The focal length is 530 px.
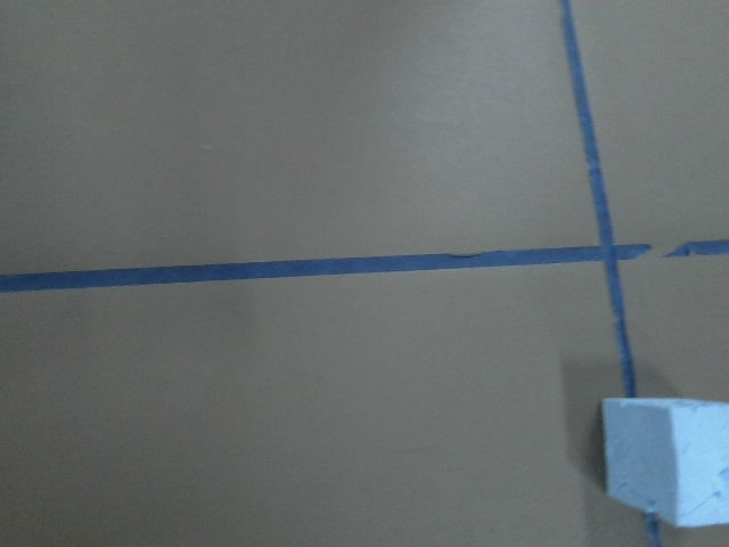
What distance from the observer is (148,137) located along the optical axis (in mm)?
325

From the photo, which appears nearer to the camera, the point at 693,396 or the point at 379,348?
the point at 379,348

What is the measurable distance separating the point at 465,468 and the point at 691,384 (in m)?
0.164

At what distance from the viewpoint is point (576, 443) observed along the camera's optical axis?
0.332 meters

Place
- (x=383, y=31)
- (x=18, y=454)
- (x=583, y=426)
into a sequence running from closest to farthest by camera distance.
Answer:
(x=18, y=454) < (x=583, y=426) < (x=383, y=31)

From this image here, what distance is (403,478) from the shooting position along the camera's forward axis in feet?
1.035

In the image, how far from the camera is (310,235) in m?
0.330

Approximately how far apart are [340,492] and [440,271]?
0.480ft

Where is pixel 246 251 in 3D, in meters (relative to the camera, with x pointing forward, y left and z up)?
(0.323, 0.072, 0.015)

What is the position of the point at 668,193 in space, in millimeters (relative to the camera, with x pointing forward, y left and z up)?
(367, -210, 58)

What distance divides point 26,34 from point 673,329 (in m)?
0.454

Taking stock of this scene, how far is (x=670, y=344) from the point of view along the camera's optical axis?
350 millimetres

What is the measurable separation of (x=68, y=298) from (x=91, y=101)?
0.121 m

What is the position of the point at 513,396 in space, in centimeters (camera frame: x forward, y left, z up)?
(33.1, -9.2, -7.5)

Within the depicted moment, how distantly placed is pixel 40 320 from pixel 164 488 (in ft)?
0.390

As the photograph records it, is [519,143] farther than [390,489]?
Yes

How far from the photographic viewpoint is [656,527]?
32.9 centimetres

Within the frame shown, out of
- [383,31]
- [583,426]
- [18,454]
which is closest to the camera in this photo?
[18,454]

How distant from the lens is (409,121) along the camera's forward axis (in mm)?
349

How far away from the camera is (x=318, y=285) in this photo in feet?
1.068

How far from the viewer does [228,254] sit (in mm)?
321

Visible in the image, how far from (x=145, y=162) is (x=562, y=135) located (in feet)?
0.895
